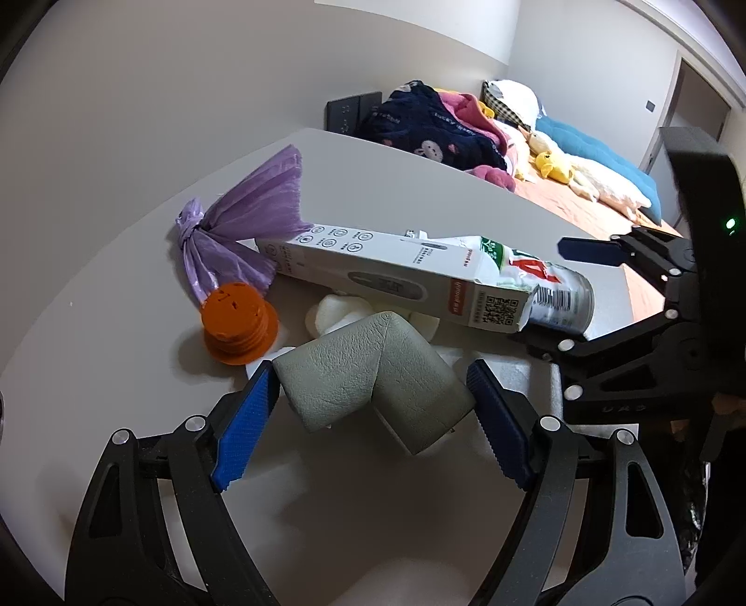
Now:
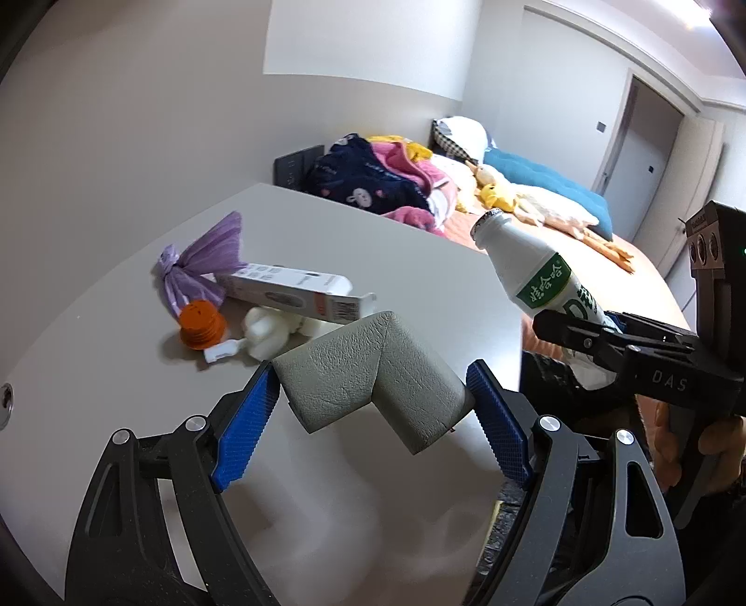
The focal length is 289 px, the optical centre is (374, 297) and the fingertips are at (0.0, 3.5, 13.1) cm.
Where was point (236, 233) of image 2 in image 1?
[294, 177]
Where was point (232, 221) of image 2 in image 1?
[287, 160]
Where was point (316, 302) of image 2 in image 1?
[444, 291]
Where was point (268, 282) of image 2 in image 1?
[354, 256]
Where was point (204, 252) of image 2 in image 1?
[242, 207]
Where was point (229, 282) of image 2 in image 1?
[283, 253]
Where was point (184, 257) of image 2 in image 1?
[212, 215]
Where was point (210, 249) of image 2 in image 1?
[252, 201]
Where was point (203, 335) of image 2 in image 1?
[244, 343]
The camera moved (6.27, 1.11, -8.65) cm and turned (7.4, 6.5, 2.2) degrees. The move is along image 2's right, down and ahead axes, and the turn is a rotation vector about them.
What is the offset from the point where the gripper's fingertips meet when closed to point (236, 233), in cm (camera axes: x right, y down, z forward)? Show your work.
Same point in image 1: (294, 177)
Lens distortion: too large to triangulate
Estimated depth ≈ 25.1 cm
Right of the camera ≈ -13.3 cm
Down from the camera ≈ -6.2 cm
Offset = (right, down, depth) − fingertips = (-13.3, -6.2, 25.1) − (0.0, 3.5, 13.1) = (-13.3, -9.7, 12.0) cm
Between the fingers? no
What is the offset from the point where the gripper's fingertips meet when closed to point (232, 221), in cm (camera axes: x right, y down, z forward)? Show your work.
Same point in image 1: (287, 160)
Lens distortion: too large to triangulate
Estimated depth ≈ 24.9 cm
Right of the camera ≈ -13.8 cm
Down from the camera ≈ -7.4 cm
Offset = (right, down, depth) − fingertips = (-13.8, -7.4, 24.9) − (0.0, 3.5, 13.1) = (-13.8, -10.9, 11.8) cm
Between the fingers? no
